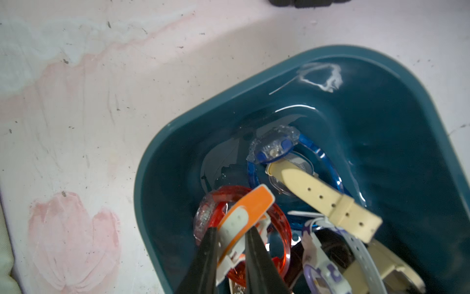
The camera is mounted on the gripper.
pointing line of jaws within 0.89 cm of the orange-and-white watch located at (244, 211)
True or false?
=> false
